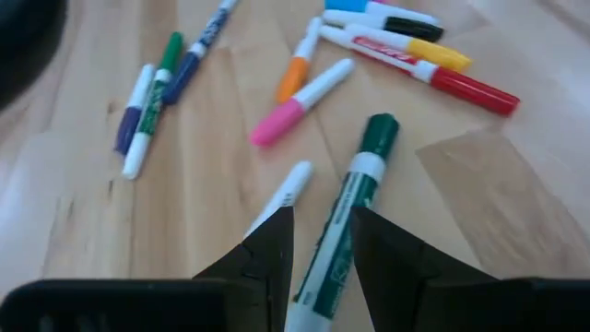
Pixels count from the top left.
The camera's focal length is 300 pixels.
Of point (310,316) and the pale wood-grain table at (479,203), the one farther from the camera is the pale wood-grain table at (479,203).
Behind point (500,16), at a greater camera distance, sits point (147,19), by 9.2 cm.
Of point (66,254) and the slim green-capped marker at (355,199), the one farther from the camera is point (66,254).
